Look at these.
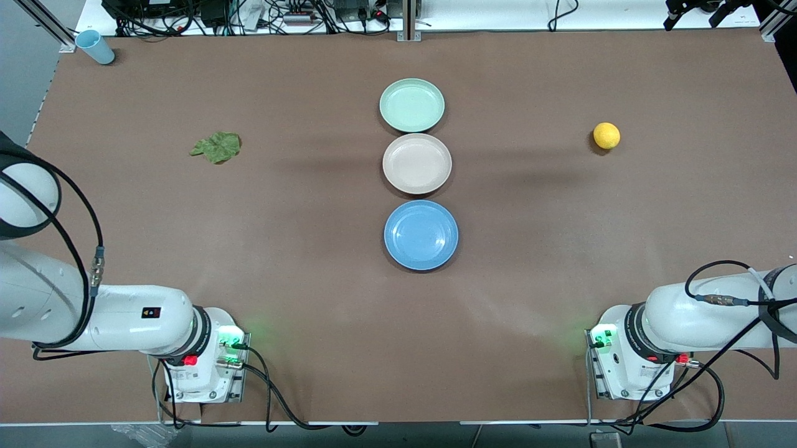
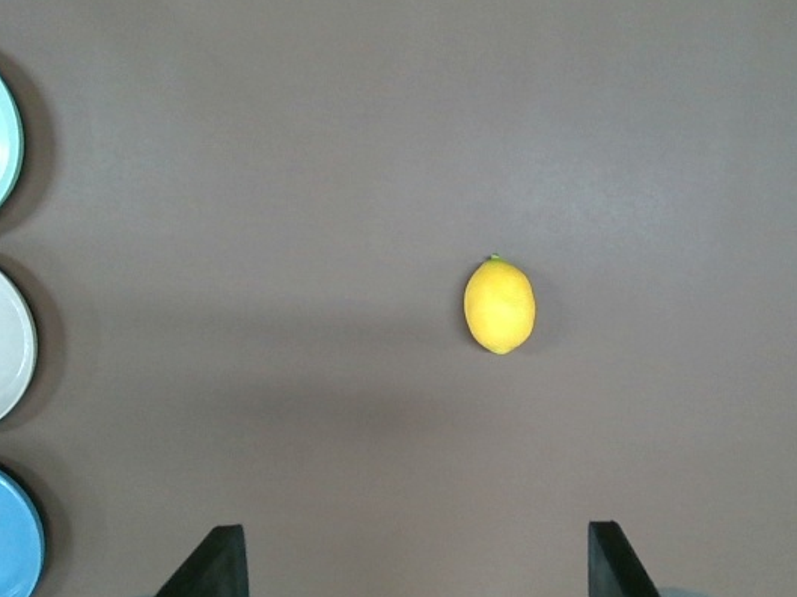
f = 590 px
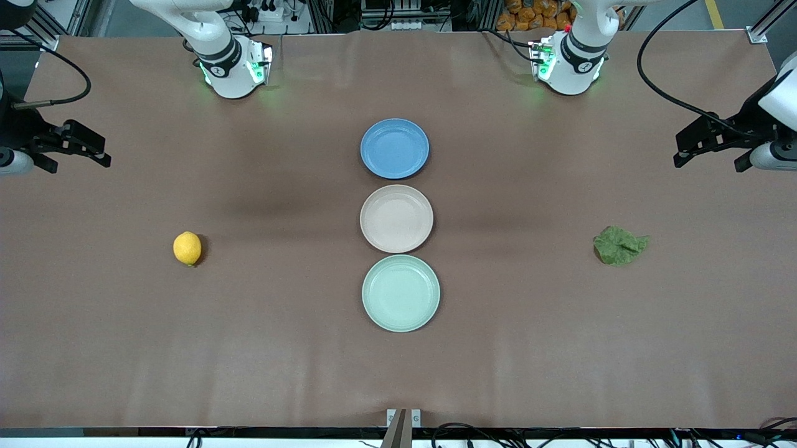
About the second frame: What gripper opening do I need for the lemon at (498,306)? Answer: 0.075 metres
